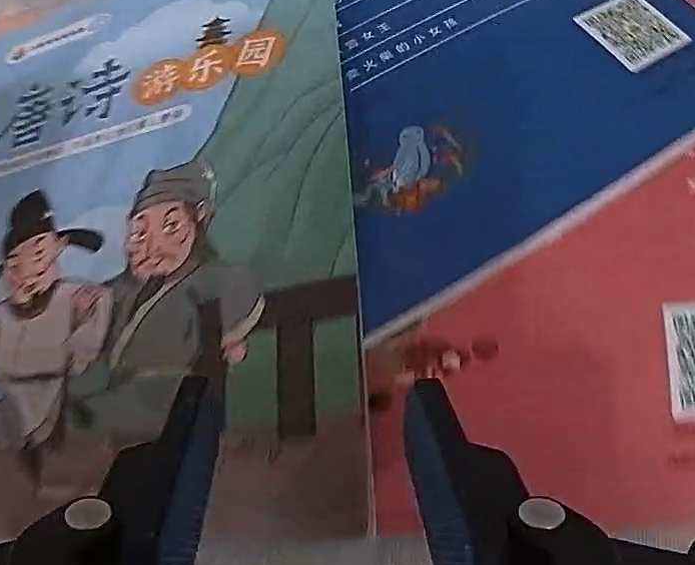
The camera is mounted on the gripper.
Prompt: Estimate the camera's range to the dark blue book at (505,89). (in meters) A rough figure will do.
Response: 0.18 m

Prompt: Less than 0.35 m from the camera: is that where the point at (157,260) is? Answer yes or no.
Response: yes

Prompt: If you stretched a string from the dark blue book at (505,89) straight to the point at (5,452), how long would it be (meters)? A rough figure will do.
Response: 0.19 m

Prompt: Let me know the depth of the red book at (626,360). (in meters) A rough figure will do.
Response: 0.15 m

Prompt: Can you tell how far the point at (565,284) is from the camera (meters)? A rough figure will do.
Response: 0.16 m

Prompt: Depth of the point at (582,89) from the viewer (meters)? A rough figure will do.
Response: 0.17 m

